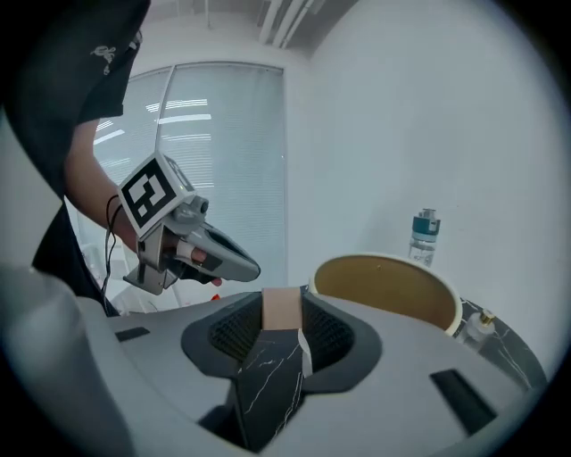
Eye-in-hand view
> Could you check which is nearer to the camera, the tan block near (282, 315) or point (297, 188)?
tan block near (282, 315)
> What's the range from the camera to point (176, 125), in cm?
83.1
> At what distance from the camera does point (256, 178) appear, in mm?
1100
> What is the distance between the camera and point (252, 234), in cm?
117.9
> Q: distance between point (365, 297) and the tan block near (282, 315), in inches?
7.7
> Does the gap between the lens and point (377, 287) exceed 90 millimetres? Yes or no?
yes
